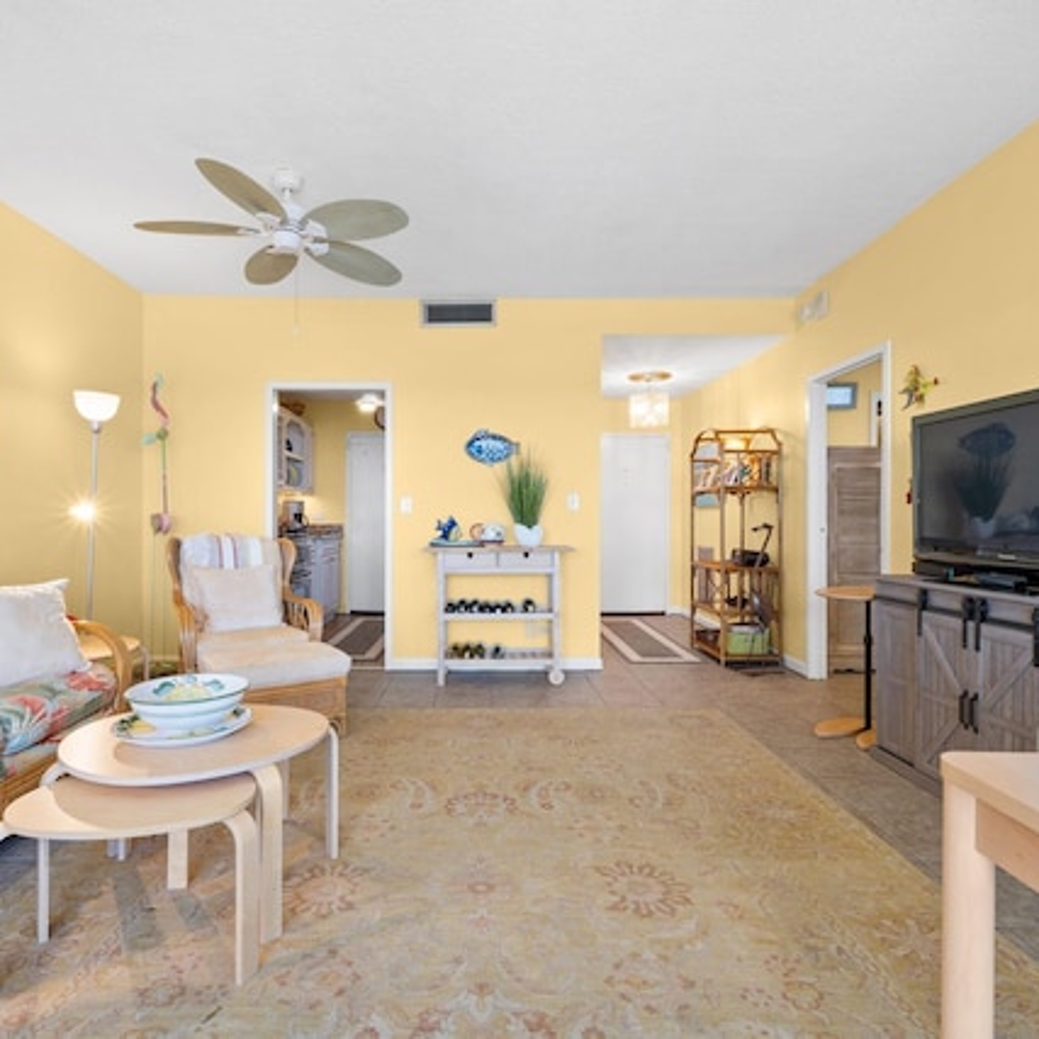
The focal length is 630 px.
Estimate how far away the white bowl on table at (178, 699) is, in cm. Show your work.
Endpoints: (125, 698), (247, 686)
Actual size: about 34.5 cm
Size in pixels = sqrt((247 - 125)^2 + (698 - 686)^2) = 123 px
Depth = focal length * actual size / size in pixels = 630 * 34.5 / 123 = 176.7 cm
